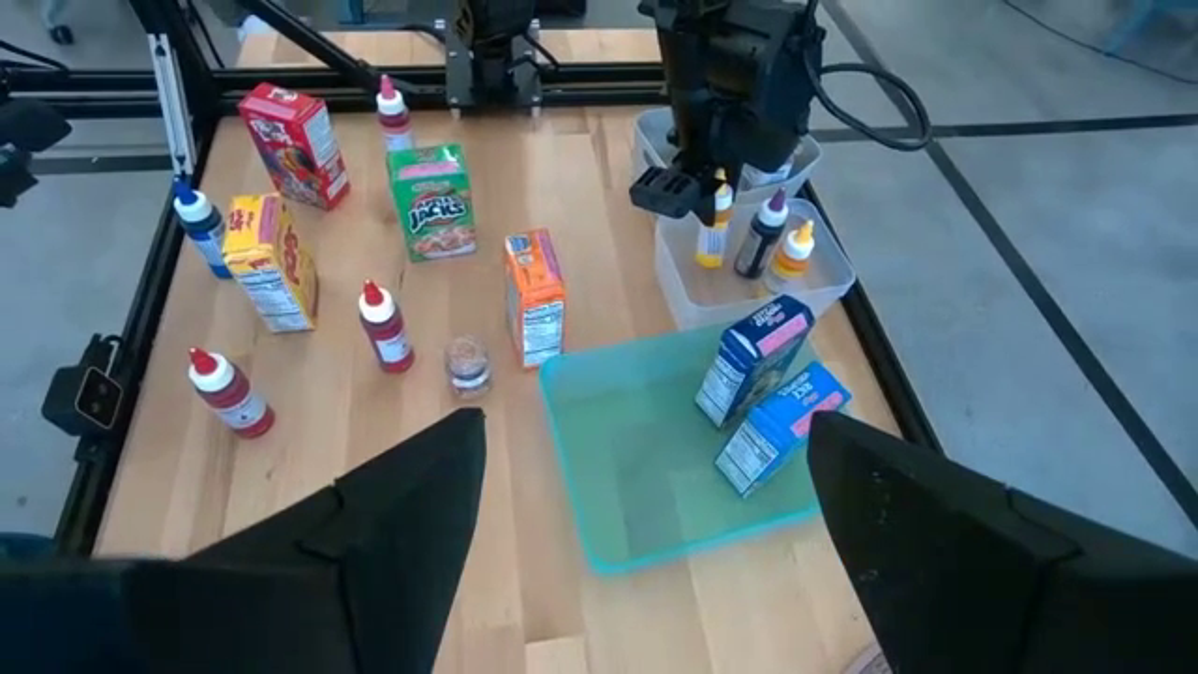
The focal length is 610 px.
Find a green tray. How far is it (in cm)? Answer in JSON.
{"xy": [659, 506], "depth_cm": 53.5}
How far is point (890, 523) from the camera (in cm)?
8.2
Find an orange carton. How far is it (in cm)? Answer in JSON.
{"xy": [530, 261], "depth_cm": 51.7}
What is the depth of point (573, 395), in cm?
58.2
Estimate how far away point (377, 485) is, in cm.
7.5
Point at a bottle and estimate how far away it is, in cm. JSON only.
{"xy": [218, 377], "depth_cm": 46.9}
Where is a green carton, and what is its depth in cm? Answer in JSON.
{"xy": [425, 169], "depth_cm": 57.1}
